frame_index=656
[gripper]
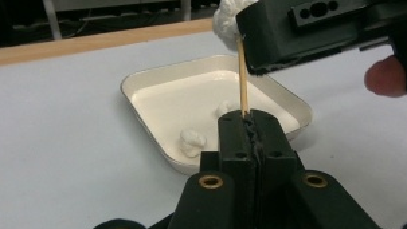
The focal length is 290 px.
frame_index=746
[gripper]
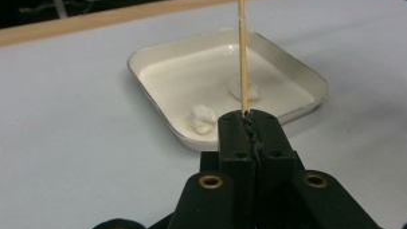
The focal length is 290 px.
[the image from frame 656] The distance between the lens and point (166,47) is 0.41 m.
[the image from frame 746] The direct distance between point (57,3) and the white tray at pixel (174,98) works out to 1.55 m.
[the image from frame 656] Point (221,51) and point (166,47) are 0.07 m apart.
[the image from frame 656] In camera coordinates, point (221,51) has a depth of 0.41 m.
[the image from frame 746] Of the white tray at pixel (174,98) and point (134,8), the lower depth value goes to the white tray at pixel (174,98).
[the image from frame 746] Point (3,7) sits 1.45 m from the camera.
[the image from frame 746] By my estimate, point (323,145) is 0.23 m from the camera.
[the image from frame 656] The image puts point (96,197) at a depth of 0.21 m.
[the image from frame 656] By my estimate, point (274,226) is 0.08 m from the camera.
